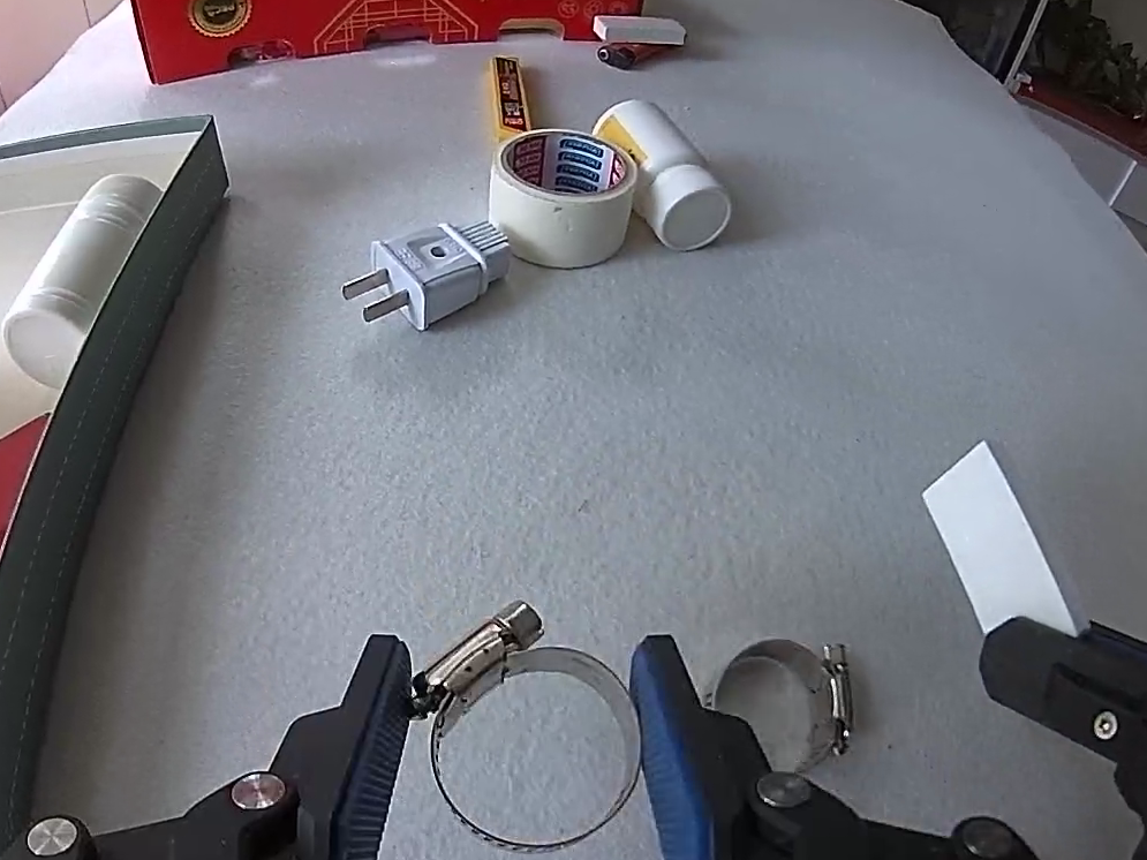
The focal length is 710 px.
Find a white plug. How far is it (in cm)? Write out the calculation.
Location: (432, 262)
Edges: (349, 299), (509, 255)
Size in the image = sqrt((509 - 349)**2 + (299 - 255)**2) = 166 px
Physical size ~ 5.6 cm
Distance from the camera = focal length * physical size / size in the image = 710 * 5.6 / 166 = 24.0 cm
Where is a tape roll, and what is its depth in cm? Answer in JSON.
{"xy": [560, 196], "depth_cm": 22.1}
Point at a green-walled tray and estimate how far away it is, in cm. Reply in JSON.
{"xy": [98, 430], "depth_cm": 17.9}
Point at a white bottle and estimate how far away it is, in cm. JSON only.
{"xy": [670, 187], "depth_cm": 23.4}
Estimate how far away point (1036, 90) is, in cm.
117.9
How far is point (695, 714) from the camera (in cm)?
9.5
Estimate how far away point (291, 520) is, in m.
0.18
